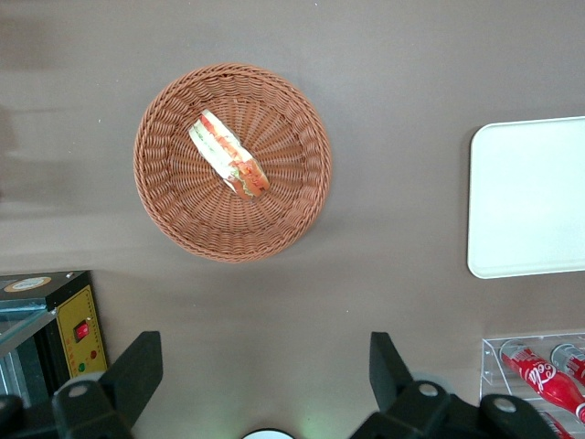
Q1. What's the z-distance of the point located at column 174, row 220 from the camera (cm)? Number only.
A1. 55.8

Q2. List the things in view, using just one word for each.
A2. Basket, sandwich, tray, machine, bottles, container, gripper

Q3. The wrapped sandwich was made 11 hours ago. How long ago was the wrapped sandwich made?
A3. 11 hours ago

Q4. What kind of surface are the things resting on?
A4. They are on a smooth, plain grey surface.

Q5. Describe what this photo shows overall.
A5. A robot's wrist camera looks down at a grey surface holding a round wicker basket with a wrapped sandwich in it and a pale rectangular tray. A black and yellow machine sits at the lower left, and red bottles lie in a clear container at the lower right. Dark gripper fingers reach in from the bottom edge.

